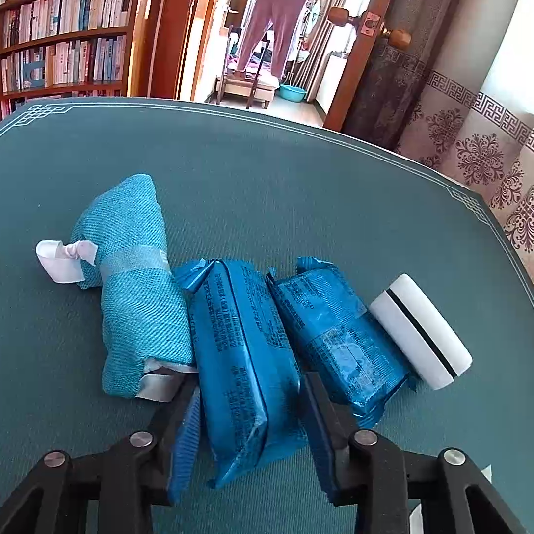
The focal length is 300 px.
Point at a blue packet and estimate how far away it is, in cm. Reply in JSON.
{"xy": [239, 350], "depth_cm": 10.7}
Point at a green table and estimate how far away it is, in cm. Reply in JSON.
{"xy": [303, 188], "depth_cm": 25.2}
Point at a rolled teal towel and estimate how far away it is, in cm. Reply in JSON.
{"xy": [136, 291], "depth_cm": 11.6}
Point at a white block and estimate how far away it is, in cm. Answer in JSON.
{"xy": [421, 331], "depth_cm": 13.4}
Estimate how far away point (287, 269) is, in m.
0.19
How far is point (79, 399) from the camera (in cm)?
11.6
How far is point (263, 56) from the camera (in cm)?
201.5
